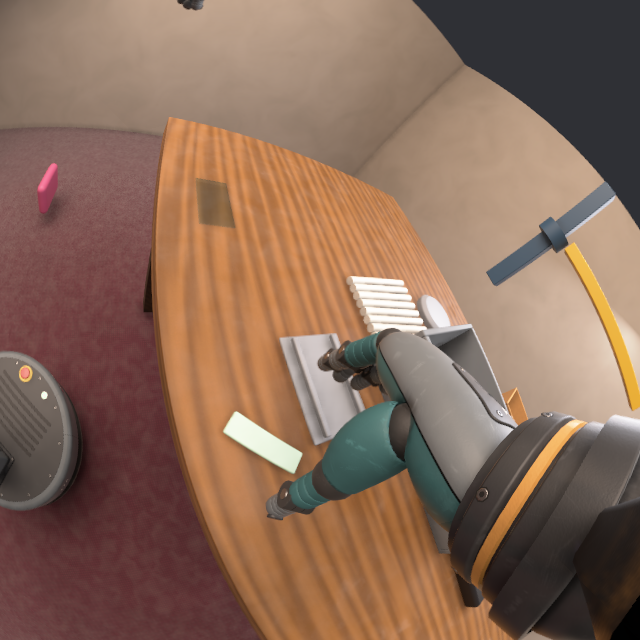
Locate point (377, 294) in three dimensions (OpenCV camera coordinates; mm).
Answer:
(109, -48, 511)

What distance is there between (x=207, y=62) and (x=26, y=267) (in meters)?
1.633

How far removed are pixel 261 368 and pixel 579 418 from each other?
2.060 metres

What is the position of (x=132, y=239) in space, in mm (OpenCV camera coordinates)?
(-891, -383, 1057)

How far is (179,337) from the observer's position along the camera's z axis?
10.58 inches

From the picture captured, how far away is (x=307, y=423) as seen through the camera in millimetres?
304

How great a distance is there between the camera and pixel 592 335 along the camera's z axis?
3.690 ft

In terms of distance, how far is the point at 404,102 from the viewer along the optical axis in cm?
187.2

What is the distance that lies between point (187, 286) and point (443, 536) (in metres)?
0.515

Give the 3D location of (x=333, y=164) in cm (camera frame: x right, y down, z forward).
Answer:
(13.3, -153.3, 241.3)

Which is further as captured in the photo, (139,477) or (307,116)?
(307,116)

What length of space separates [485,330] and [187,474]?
201.6 cm

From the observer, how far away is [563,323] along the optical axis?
128.9cm

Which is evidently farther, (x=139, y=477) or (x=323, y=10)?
(x=323, y=10)

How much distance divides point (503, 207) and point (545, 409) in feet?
4.750

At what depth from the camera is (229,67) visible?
4.048 feet

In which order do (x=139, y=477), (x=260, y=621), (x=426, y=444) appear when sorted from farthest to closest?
(x=139, y=477), (x=260, y=621), (x=426, y=444)

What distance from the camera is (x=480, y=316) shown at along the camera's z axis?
1763 millimetres

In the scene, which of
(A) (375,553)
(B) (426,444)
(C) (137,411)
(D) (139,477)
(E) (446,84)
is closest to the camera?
(B) (426,444)

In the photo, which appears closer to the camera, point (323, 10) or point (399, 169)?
point (323, 10)

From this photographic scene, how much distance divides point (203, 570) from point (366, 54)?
10.082 ft

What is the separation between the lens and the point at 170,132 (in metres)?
0.422

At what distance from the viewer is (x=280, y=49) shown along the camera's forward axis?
121.6 cm
